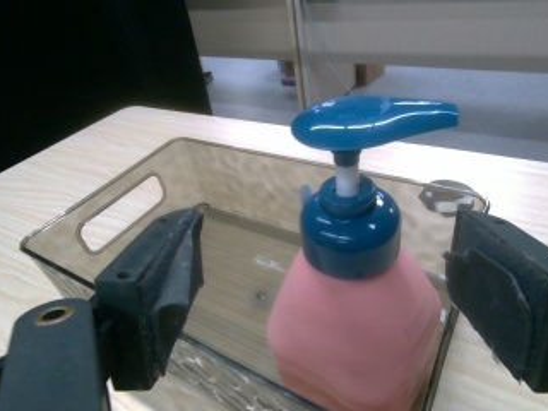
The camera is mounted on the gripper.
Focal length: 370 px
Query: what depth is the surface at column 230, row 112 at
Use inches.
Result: Around 85 inches.
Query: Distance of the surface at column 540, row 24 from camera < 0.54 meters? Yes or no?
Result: No.
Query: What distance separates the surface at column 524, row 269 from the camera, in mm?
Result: Around 70 millimeters.
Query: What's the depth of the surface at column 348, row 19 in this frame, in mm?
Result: Around 1459 millimeters.
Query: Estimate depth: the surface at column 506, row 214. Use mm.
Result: Around 305 millimeters.
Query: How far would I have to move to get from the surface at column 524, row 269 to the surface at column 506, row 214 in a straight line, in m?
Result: Around 0.28 meters.
